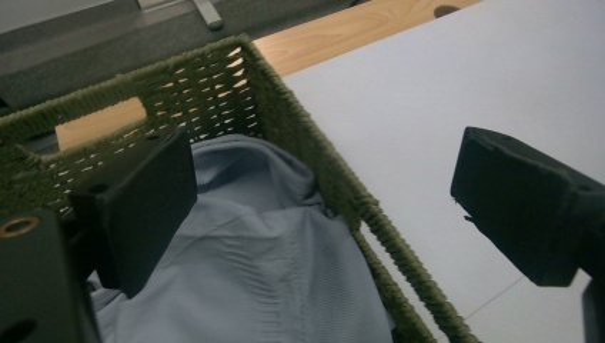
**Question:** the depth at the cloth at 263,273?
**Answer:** 19.8 cm.

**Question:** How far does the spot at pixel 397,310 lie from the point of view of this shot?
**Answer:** 18.7 cm.

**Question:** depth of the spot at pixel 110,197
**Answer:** 6.2 cm.

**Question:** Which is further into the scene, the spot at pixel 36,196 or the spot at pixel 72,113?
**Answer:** The spot at pixel 36,196.

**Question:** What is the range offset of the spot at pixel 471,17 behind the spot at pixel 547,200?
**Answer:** 36.2 cm.

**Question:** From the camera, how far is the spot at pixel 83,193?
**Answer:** 6.1 cm.

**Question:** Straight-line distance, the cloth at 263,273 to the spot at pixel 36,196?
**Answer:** 18.9 cm.

